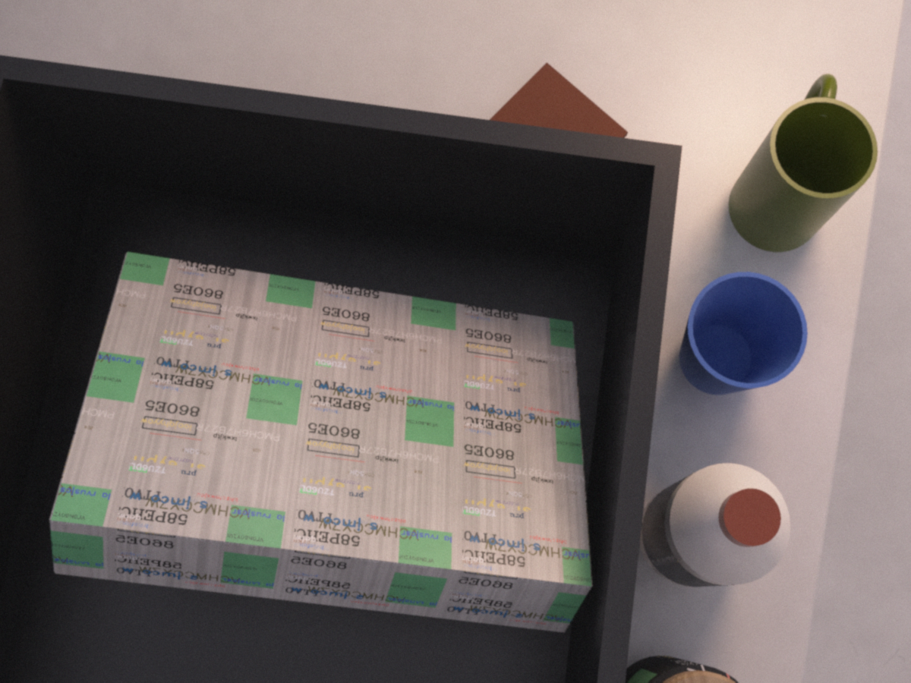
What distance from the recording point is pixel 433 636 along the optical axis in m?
0.76

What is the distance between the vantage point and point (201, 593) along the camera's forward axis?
76.5 centimetres

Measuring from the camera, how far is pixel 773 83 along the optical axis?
84.6 centimetres

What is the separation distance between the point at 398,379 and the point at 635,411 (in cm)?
15.0

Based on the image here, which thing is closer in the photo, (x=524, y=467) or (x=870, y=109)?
(x=524, y=467)

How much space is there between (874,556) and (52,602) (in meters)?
1.00

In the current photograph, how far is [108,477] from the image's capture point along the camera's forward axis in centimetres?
61.0

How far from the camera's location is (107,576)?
628 mm

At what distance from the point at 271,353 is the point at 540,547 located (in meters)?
0.19

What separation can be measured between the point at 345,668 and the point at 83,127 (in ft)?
1.25

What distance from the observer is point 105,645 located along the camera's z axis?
75.8 cm

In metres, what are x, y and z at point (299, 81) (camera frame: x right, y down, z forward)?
(-0.113, -0.188, 0.846)

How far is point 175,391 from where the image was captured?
25.79 inches

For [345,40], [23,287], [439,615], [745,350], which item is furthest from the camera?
[345,40]

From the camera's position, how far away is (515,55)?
851 millimetres

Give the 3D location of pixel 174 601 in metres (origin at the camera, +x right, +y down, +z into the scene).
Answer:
(-0.184, 0.170, 0.764)

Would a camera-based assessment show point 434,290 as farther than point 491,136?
Yes
